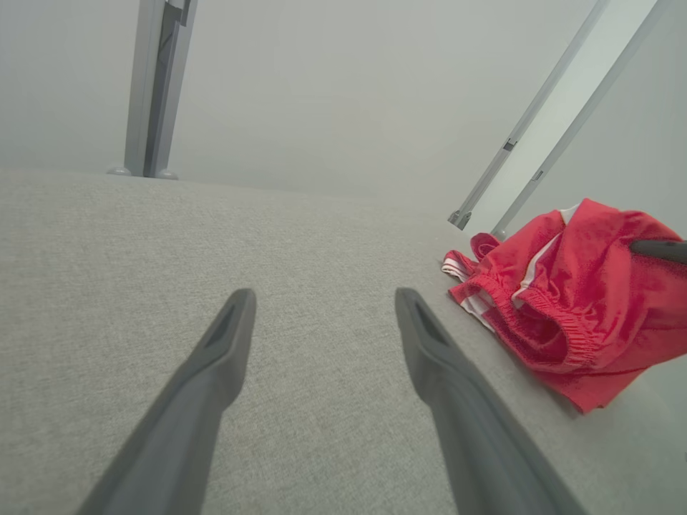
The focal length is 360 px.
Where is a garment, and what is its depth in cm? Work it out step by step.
Pixel: (581, 301)
Endpoints: (520, 360), (653, 218)
Size in pixels = sqrt((653 - 520)^2 + (360 - 218)^2) = 195 px
Physical size: about 16.0 cm
Depth = focal length * physical size / size in pixels = 360 * 16.0 / 195 = 29.5 cm
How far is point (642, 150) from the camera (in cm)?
83.8
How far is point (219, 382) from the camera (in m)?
0.080
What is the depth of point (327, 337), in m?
0.225
